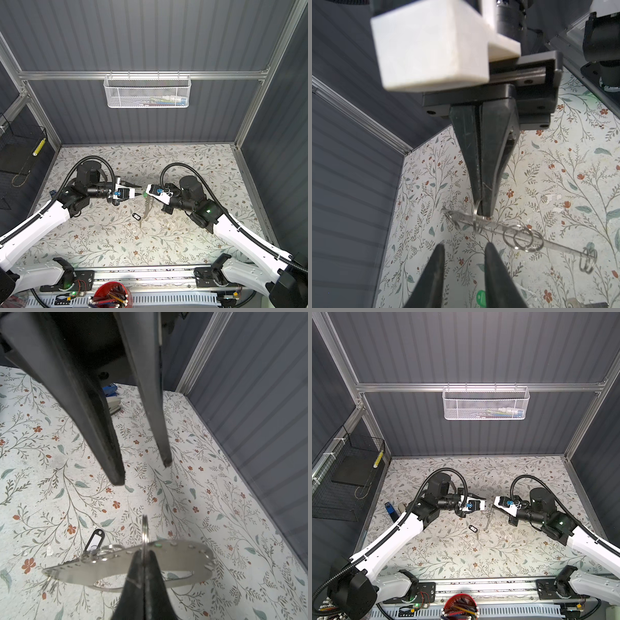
**Question:** You're looking through the wrist camera. How would you move to aim straight at the green tag at (480, 295)?
**Answer:** 3.6 centimetres to the right, 28.9 centimetres down

**Question:** How much farther forward along the approach axis is the green tag at (480, 295) than the fingertips?
**Answer:** 12.2 centimetres

